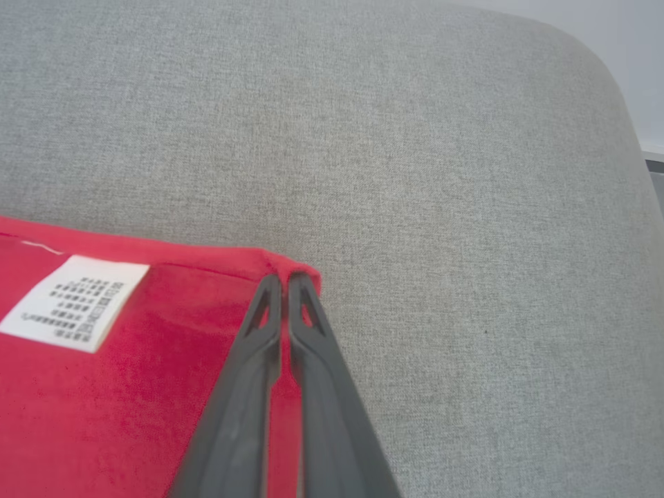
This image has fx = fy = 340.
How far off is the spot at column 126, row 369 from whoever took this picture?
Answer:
~5.0 inches.
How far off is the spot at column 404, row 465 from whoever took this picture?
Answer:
~5.7 inches.
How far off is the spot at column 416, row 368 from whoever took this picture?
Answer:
~6.2 inches.
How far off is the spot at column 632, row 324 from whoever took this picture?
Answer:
~7.9 inches.
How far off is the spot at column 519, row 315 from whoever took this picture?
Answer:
~7.1 inches.
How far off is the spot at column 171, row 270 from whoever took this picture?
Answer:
~5.6 inches.
